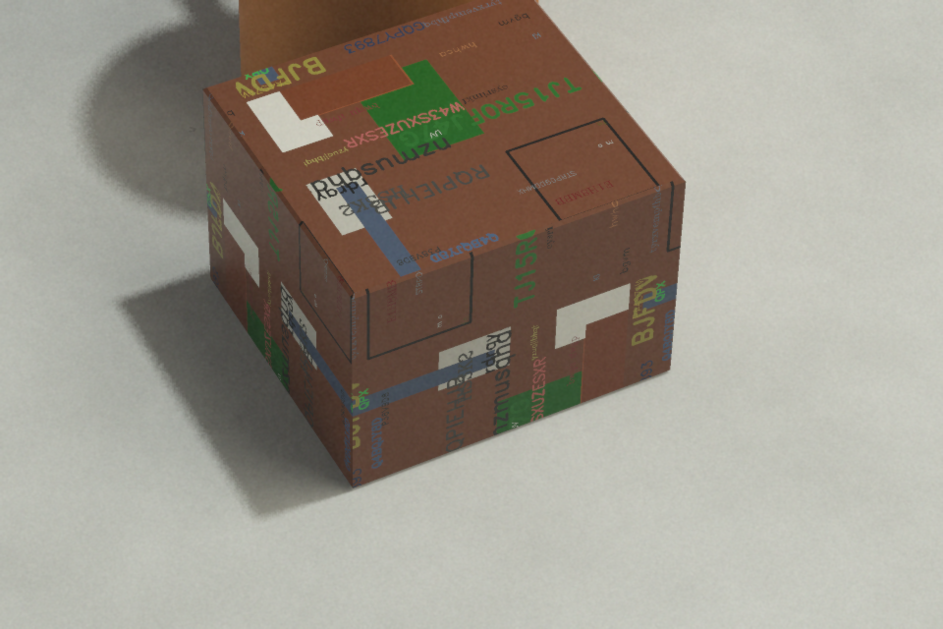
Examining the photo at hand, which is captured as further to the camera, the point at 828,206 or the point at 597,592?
the point at 828,206

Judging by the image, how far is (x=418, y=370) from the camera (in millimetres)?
797

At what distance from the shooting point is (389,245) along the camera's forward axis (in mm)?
782

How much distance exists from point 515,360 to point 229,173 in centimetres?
7.7

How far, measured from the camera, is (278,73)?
821 millimetres

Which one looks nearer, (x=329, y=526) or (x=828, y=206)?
(x=329, y=526)

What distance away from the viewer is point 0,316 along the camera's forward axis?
85.0cm

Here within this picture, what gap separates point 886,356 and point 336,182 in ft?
0.464

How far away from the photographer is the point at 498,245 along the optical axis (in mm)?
783

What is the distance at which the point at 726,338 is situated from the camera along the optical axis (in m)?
0.850

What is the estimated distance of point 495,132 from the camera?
0.808m

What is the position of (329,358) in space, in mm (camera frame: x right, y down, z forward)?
(-31, 10, 798)

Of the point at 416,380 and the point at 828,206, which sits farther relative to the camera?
the point at 828,206

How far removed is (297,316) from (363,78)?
57 millimetres

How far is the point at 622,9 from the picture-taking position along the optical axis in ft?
3.063

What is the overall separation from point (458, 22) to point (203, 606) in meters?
0.149

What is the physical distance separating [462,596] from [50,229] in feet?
0.494

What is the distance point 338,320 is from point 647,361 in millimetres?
86

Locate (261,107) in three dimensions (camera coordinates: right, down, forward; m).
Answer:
(-0.047, -0.046, 0.813)

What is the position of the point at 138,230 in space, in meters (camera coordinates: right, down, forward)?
(-0.080, -0.020, 0.872)

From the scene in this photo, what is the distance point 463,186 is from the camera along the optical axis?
2.610ft
